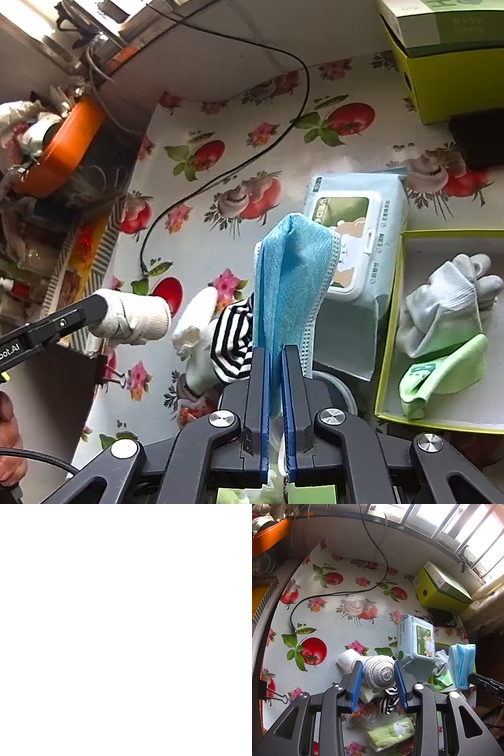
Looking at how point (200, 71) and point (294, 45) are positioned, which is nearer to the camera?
point (294, 45)

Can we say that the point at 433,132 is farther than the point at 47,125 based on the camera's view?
No

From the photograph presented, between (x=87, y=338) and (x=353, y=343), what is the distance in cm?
49.4

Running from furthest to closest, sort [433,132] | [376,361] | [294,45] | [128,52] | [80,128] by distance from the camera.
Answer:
[80,128]
[128,52]
[294,45]
[433,132]
[376,361]

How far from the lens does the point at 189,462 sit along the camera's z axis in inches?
2.38

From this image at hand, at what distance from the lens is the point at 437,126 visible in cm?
30.4

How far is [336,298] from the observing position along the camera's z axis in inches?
8.63

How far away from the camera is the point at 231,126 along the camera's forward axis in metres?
0.53

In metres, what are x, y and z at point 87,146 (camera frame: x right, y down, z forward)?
(-0.342, -0.222, 0.558)

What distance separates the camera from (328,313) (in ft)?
0.75

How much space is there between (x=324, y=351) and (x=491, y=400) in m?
0.15

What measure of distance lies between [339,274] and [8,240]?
856 millimetres

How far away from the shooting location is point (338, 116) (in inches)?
15.57

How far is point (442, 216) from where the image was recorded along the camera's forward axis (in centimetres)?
26.0

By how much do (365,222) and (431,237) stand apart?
62 millimetres

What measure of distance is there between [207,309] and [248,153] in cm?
25.9

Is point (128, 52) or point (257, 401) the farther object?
point (128, 52)

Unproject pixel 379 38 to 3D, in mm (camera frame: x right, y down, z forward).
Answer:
(191, -338, 375)

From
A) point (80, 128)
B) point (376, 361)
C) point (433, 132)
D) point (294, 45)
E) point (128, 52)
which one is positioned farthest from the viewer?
point (80, 128)

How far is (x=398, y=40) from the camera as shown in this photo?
0.842ft

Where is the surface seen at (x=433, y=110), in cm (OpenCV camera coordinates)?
(20.6, -16.9, 29.2)

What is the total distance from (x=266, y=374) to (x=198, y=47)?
1.794 feet

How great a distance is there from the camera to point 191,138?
1.831 ft
